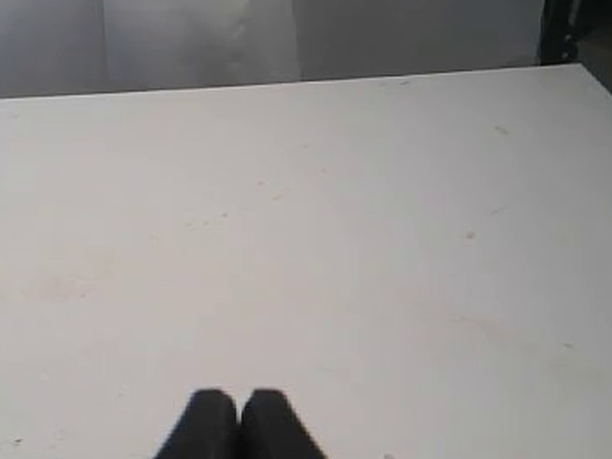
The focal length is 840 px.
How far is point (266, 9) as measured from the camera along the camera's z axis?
0.806 m

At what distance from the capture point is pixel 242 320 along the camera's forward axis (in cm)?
43.5

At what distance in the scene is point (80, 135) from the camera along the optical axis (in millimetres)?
630

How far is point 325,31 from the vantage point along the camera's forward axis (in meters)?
0.864

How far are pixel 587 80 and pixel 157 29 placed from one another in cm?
37.7

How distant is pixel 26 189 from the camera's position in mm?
555

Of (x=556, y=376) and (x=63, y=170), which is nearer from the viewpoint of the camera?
(x=556, y=376)

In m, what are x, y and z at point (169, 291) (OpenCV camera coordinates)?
(-0.075, 0.034, 0.456)

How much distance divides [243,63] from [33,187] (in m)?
0.310

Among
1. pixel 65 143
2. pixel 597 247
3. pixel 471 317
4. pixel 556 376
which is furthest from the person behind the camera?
pixel 65 143

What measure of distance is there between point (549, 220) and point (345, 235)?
125 millimetres

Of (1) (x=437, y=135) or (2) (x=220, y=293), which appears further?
(1) (x=437, y=135)

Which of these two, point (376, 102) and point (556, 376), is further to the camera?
point (376, 102)

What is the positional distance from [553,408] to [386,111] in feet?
1.100

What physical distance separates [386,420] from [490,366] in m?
0.065

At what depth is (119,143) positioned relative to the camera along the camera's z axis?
618mm

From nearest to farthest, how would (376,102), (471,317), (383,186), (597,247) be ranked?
(471,317) < (597,247) < (383,186) < (376,102)

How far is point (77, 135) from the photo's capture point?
2.067ft

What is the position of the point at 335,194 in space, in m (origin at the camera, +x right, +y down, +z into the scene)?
(0.019, -0.023, 0.552)

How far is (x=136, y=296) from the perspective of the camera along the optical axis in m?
0.451

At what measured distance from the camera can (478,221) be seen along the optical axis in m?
0.524

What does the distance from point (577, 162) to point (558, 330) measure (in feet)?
0.642

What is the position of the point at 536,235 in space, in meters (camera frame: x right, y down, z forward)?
(0.135, 0.004, 0.512)
